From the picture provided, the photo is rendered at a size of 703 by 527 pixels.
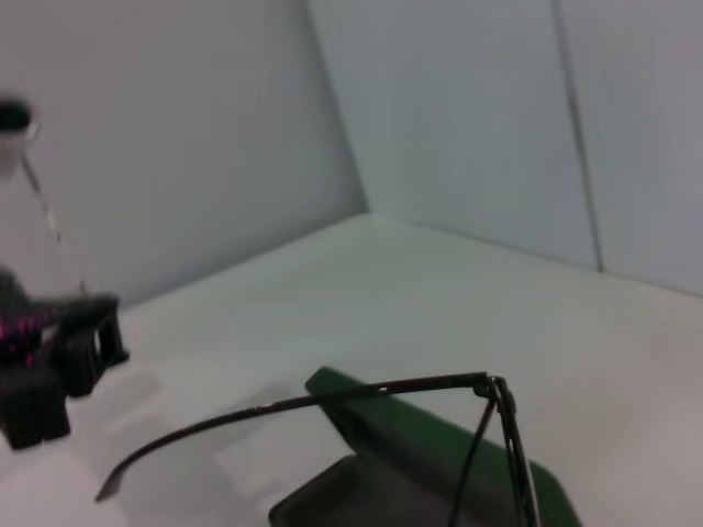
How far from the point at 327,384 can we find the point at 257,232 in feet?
1.224

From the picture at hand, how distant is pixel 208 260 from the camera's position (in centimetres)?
82.5

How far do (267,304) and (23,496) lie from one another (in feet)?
0.953

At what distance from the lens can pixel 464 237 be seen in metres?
0.746

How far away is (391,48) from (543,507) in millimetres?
524

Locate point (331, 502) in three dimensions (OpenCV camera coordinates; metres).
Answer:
(-0.016, 0.139, 0.392)

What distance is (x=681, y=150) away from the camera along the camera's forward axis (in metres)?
0.470

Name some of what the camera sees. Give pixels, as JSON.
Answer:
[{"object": "case", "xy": [427, 434]}]

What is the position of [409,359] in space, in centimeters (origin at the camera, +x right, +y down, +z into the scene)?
(4.0, 7.6, 53.2)

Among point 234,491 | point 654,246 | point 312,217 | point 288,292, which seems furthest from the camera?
point 312,217

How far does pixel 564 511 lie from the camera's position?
0.345 m

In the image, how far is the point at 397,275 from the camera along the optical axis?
0.694 m

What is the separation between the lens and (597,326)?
1.688 feet

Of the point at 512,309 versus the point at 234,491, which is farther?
the point at 512,309

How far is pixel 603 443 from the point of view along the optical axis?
395 millimetres

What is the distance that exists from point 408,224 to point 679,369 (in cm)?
43.5

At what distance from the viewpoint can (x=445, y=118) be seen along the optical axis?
69.1cm
